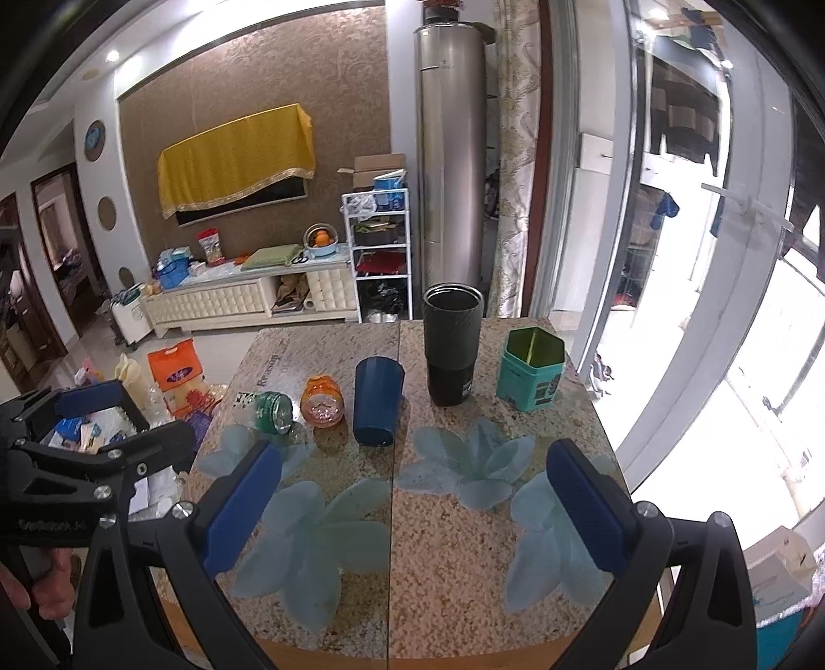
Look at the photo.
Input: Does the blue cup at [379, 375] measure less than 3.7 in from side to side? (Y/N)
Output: Y
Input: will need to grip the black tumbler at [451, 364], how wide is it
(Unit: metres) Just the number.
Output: 0.069
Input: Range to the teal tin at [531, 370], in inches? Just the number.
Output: 16.2
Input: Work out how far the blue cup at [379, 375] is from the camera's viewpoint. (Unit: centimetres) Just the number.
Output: 43.7
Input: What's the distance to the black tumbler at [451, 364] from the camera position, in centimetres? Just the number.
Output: 40.9
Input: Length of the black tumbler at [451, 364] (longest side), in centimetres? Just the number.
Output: 17.6
